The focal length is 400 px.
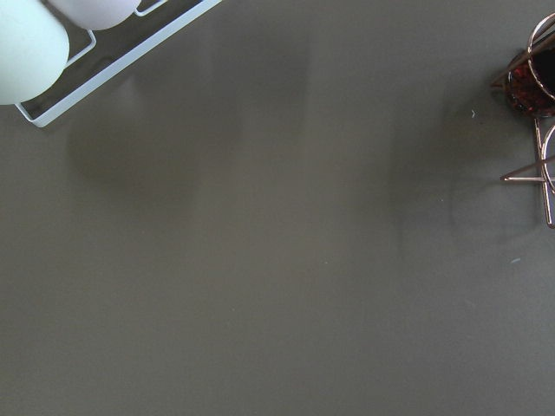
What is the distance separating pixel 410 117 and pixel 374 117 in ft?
0.110

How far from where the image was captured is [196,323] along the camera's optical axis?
1.071 feet

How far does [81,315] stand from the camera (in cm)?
32.2

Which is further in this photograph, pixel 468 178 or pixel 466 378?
pixel 468 178

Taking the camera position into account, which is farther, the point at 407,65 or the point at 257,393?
the point at 407,65

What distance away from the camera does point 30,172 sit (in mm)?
337

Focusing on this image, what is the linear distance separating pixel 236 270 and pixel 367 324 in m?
0.117

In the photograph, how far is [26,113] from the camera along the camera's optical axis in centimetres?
34.0

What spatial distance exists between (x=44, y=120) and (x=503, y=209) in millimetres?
404

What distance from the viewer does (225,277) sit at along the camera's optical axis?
334mm

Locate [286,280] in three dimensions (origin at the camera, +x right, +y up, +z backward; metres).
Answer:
(0.007, -0.058, -0.336)

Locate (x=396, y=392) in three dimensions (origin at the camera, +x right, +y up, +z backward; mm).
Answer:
(97, -148, -328)

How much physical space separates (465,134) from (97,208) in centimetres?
32.8

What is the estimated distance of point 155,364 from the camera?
1.050ft

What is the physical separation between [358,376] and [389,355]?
0.101 feet

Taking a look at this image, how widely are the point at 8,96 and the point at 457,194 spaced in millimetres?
351

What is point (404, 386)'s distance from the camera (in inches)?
12.94

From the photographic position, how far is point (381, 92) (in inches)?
14.45

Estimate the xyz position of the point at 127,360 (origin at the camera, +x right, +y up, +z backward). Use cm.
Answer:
(-11.9, -11.9, -31.9)

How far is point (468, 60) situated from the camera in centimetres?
37.7

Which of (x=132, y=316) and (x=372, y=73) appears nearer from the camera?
(x=132, y=316)
